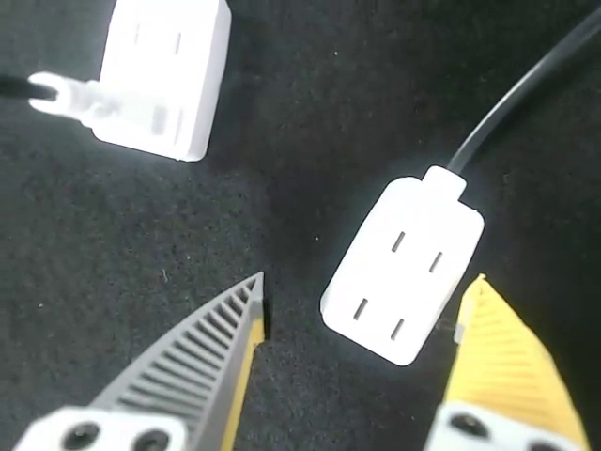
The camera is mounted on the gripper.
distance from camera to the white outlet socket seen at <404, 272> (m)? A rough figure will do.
around 0.12 m
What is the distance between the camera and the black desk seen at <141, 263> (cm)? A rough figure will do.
around 15 cm
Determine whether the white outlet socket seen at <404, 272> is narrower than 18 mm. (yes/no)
no
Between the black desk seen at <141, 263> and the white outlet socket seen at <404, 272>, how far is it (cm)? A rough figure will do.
around 9 cm
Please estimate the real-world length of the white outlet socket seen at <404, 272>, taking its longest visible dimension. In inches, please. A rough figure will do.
around 2 in
